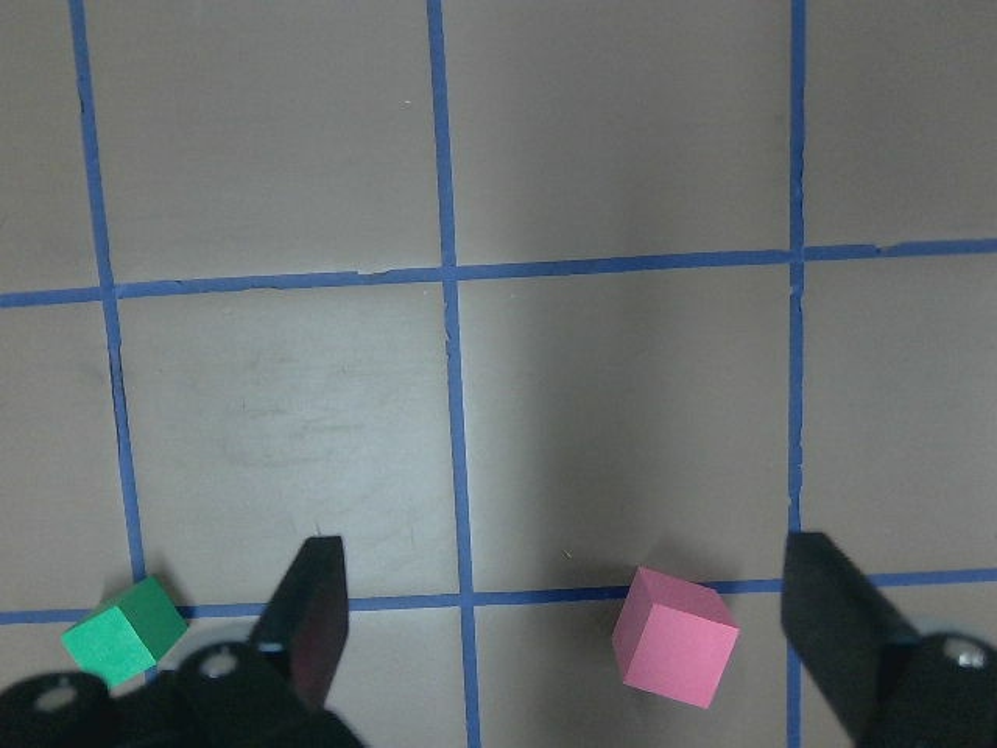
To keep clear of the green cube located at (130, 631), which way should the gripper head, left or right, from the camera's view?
right
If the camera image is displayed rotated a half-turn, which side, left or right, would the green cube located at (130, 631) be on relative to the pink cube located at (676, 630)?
right
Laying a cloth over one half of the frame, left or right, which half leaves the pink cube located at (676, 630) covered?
right
